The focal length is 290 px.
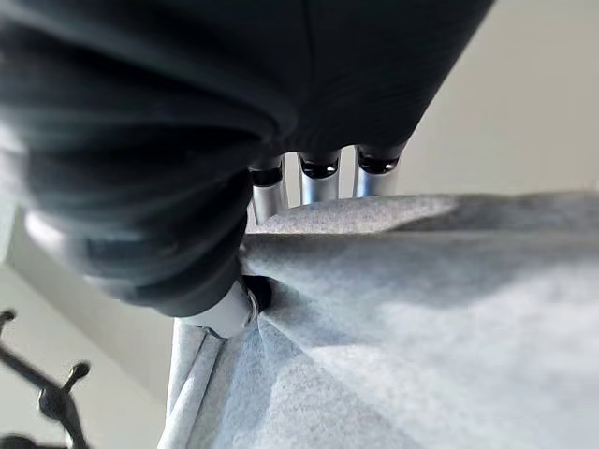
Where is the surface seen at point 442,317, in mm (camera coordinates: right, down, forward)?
(51, 25, 96)

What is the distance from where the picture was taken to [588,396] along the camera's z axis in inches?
3.20

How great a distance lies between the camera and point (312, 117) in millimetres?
77

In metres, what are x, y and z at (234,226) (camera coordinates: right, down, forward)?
(-0.014, -0.003, 0.079)

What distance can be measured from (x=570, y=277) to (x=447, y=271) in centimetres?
3.1

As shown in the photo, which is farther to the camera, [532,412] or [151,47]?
[532,412]

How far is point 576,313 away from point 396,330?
49 mm

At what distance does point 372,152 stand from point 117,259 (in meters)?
0.094

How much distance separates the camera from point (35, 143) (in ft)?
0.151

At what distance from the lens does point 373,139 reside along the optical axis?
0.098 metres

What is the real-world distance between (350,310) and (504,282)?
0.047 m

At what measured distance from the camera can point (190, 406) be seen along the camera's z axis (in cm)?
11.5

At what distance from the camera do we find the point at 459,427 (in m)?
0.094

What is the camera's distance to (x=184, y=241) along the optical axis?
0.217 feet

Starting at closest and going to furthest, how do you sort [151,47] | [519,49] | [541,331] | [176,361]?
1. [151,47]
2. [541,331]
3. [176,361]
4. [519,49]

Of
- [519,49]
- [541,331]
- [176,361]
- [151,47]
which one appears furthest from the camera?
[519,49]

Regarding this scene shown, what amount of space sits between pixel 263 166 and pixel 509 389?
10.9 cm

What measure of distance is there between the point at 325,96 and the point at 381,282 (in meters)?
0.060

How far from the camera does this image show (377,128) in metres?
0.091

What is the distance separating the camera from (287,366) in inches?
4.36

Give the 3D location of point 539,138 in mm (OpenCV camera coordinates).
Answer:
(427, -168, 496)

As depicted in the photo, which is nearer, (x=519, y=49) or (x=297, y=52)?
(x=297, y=52)

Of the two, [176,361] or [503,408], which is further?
[176,361]
